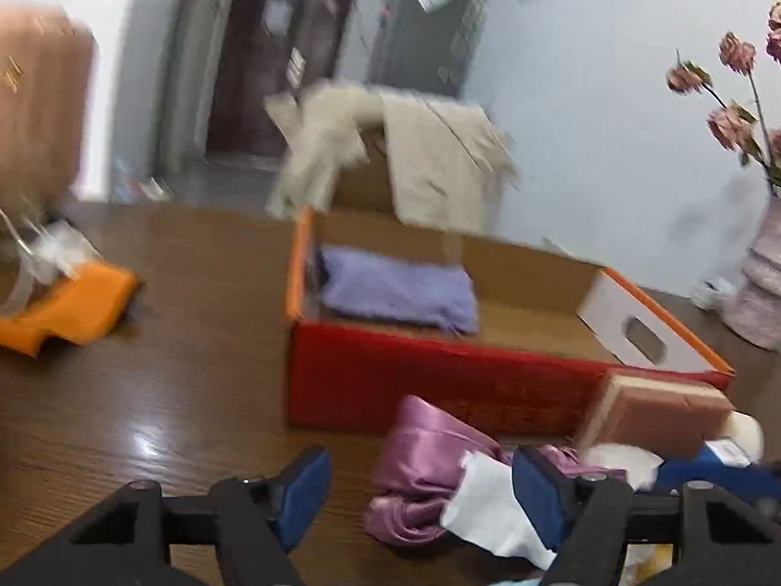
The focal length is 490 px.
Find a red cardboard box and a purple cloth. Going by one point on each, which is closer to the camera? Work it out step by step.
Red cardboard box: pixel (558, 320), depth ≈ 52.5 cm
Purple cloth: pixel (366, 285), depth ≈ 40.7 cm
Compare the depths: 40.7 < 52.5
Closer to the camera: purple cloth
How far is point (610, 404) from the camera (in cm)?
27.4
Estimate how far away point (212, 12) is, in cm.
328.4
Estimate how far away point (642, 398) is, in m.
0.269
